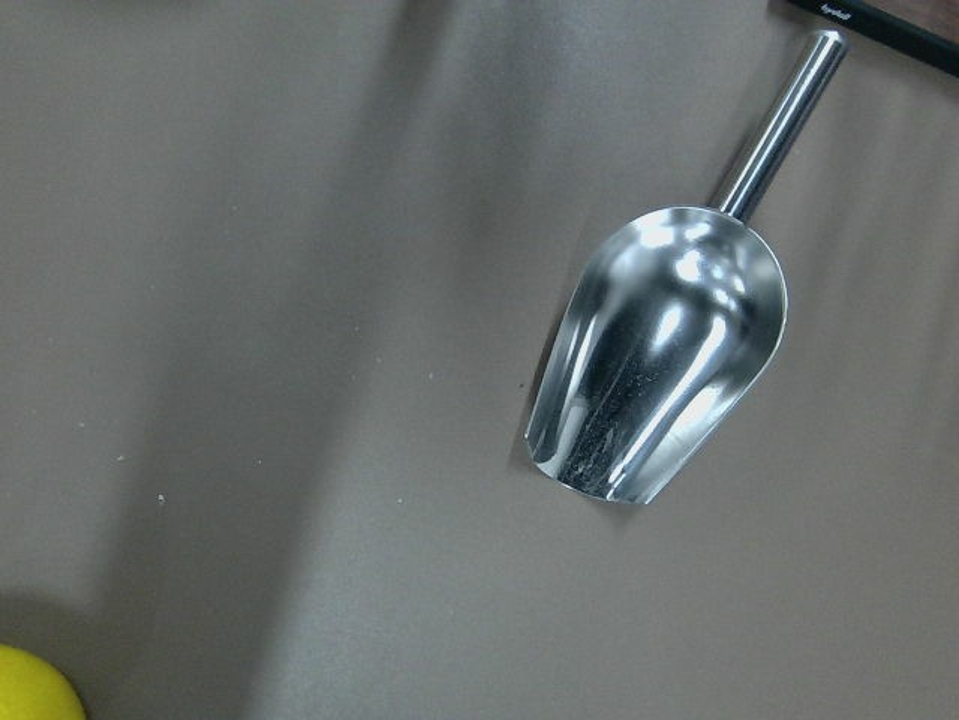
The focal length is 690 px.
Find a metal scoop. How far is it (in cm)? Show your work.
Pixel: (675, 321)
Opposite edges: (646, 215), (783, 329)
Span in pixels = √((783 − 646)² + (329 − 215)²) = 178 px
Real span ≈ 8.2 cm
Distance = focal length × real span / span in pixels = 690 × 8.2 / 178 = 31.8 cm
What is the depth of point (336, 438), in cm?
34.1
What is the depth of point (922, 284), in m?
0.369
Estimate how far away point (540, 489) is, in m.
0.350
